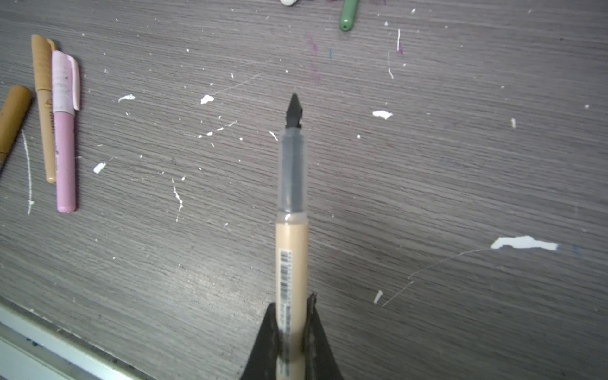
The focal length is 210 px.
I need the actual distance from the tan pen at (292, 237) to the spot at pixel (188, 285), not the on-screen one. 117 mm
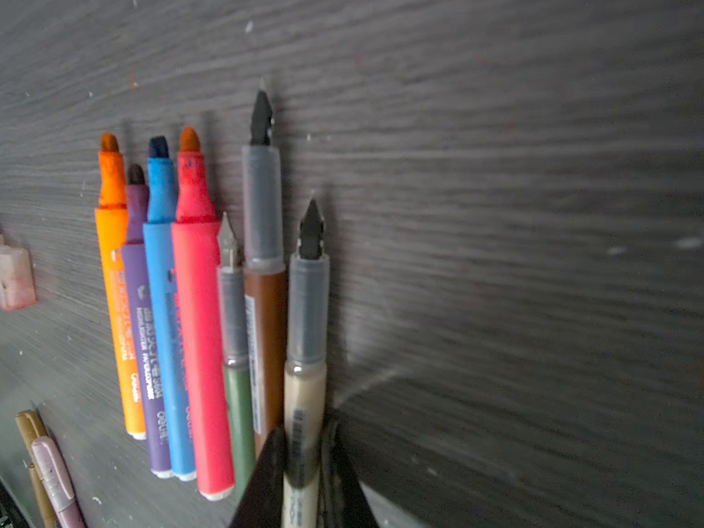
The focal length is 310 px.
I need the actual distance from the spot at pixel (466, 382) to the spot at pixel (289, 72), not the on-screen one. 82 mm
